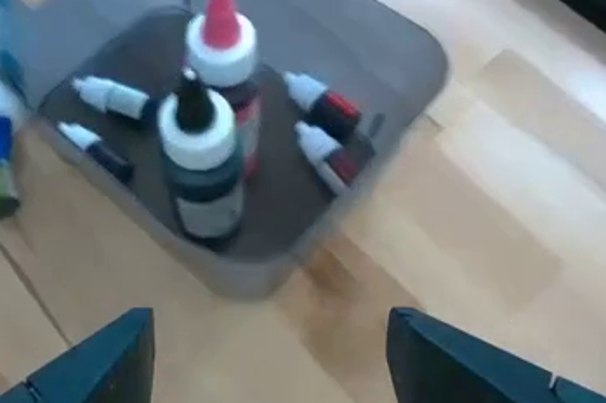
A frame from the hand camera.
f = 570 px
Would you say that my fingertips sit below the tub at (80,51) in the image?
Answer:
Yes
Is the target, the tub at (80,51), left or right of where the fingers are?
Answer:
Left
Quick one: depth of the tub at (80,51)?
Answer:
33 cm
